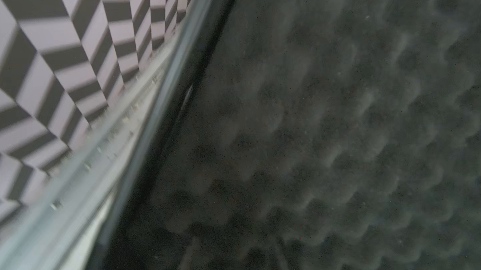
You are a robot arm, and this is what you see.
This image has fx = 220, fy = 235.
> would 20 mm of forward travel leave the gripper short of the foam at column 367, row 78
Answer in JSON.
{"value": true}
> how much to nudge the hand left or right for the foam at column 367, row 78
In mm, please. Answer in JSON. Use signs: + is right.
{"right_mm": 71}
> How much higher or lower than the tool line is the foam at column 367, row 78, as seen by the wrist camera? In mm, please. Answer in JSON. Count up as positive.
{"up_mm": 53}
